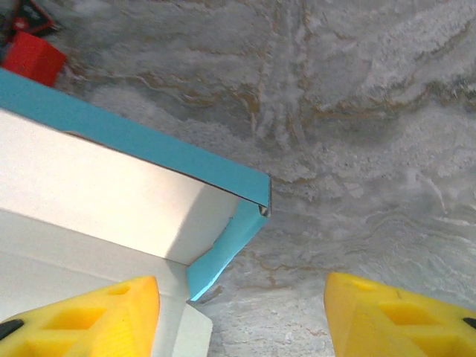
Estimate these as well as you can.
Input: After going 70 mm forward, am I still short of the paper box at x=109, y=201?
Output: Yep.
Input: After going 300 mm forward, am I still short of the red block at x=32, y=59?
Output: Nope.
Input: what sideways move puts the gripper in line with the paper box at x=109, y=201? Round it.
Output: My estimate is 4 in to the left.
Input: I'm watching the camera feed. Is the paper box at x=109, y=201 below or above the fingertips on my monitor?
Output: The paper box at x=109, y=201 appears above the fingertips in the picture.
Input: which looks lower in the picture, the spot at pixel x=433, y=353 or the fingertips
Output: The spot at pixel x=433, y=353 is lower in the picture.
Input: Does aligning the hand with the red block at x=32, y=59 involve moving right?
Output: Nope.
